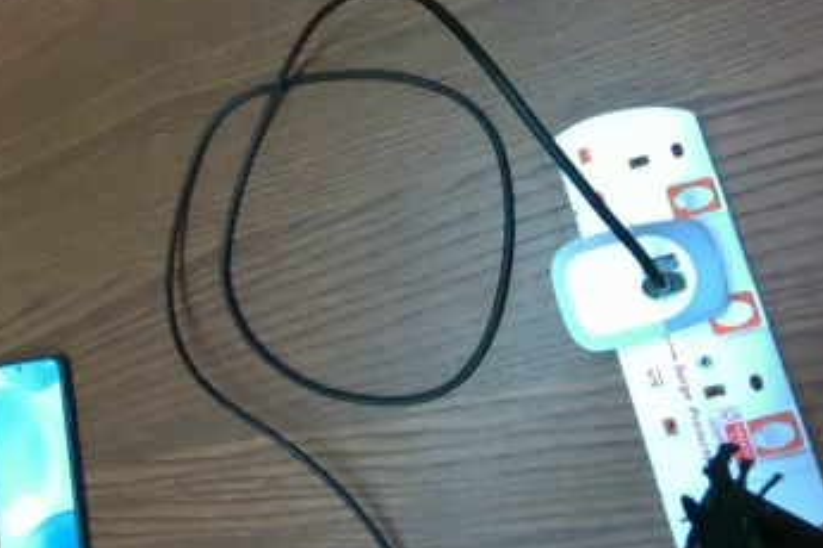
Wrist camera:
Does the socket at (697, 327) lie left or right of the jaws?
Right.
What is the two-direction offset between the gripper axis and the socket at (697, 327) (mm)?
Right: 169 mm / down: 111 mm.
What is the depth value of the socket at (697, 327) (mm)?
349 mm.
